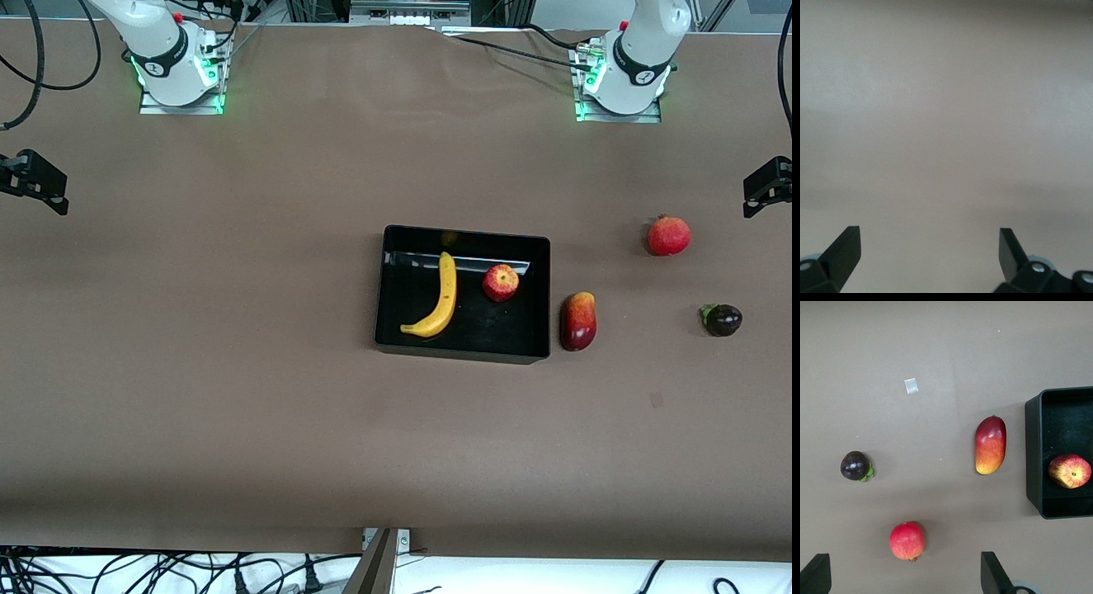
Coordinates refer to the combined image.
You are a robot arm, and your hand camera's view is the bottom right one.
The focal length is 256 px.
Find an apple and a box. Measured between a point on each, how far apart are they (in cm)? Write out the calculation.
Apple: at (1070, 471), depth ≈ 49.9 cm
Box: at (1031, 460), depth ≈ 53.0 cm
Difference in the image plane ≈ 6.8 cm
Depth difference = 53.0 − 49.9 = 3.1 cm
Distance = √(difference in the image plane² + depth difference²) = √(6.8² + 3.1²) = 7.5 cm
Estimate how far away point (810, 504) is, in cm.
59.2
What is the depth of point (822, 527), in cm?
59.9
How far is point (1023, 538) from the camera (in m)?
0.59
